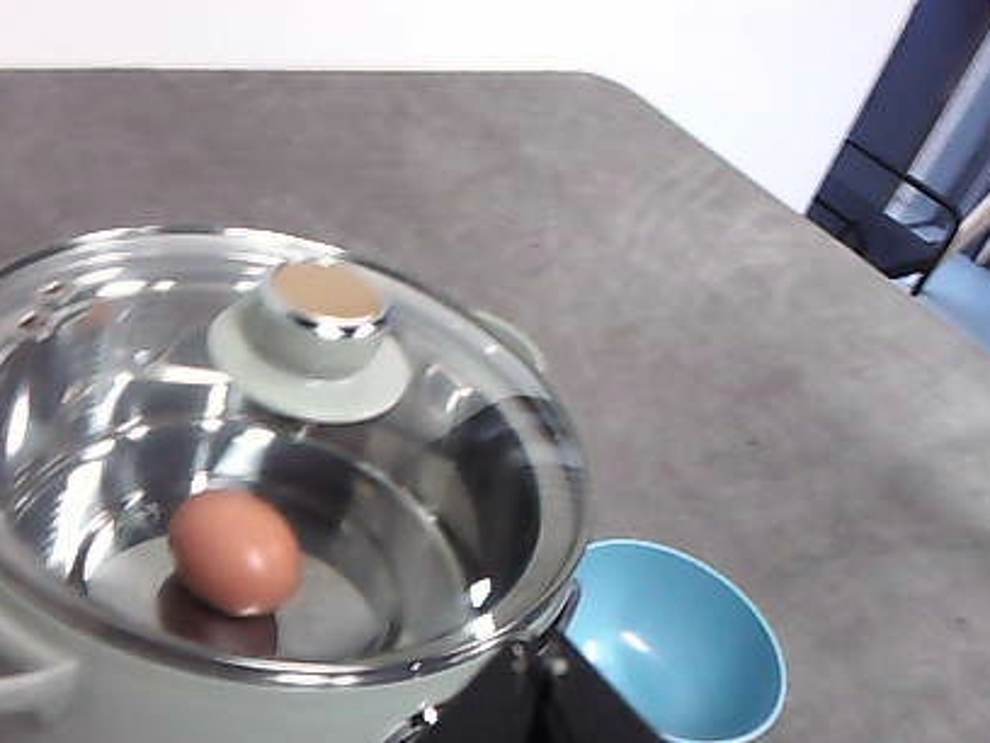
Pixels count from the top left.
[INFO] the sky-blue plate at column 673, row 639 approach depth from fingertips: 36 cm
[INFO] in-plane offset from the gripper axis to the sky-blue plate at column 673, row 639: right by 7 cm and down by 21 cm
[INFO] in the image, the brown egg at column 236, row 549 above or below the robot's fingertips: above
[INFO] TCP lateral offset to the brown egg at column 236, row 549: left by 11 cm
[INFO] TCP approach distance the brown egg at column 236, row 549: 26 cm
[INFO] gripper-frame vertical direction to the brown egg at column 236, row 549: down
